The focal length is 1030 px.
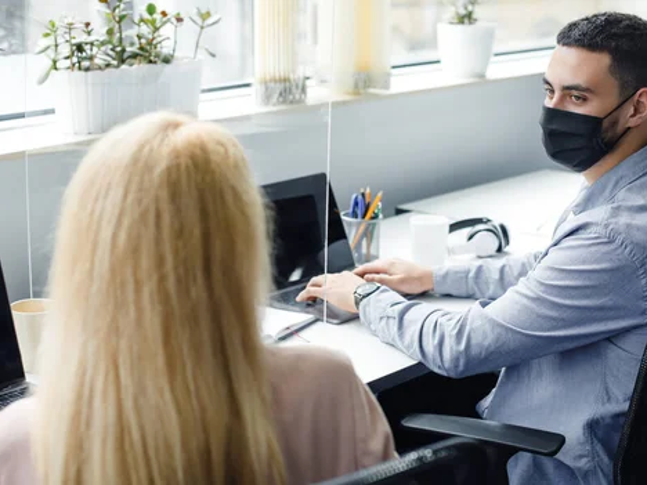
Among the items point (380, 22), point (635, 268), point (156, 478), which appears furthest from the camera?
point (380, 22)

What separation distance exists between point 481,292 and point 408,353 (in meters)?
0.31

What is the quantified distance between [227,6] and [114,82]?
1.22ft

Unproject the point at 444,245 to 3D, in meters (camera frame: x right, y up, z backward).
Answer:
(0.25, -0.01, -2.16)

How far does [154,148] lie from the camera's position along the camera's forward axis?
95cm

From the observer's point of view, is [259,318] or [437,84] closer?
[259,318]

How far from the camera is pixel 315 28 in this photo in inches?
81.6

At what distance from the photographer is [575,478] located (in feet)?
5.21

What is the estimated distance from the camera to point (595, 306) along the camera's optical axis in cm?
154

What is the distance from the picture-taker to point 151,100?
1782 millimetres

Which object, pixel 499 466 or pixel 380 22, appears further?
pixel 380 22

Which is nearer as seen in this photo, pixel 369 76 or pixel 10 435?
pixel 10 435

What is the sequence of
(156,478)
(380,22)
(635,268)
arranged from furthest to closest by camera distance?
(380,22) > (635,268) > (156,478)

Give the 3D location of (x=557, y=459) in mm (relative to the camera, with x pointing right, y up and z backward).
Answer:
(363, -337, -1595)

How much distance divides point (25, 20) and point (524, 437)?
1047mm

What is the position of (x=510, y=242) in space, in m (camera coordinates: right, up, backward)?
(0.43, 0.00, -2.34)

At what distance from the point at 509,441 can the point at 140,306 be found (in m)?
0.68

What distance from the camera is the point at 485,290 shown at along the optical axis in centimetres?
196

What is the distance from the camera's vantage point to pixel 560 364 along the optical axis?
162 cm

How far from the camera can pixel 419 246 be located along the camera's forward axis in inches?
84.9

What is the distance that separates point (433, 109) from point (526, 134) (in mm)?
458

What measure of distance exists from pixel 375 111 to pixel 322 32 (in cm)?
58

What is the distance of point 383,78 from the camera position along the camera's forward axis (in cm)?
256
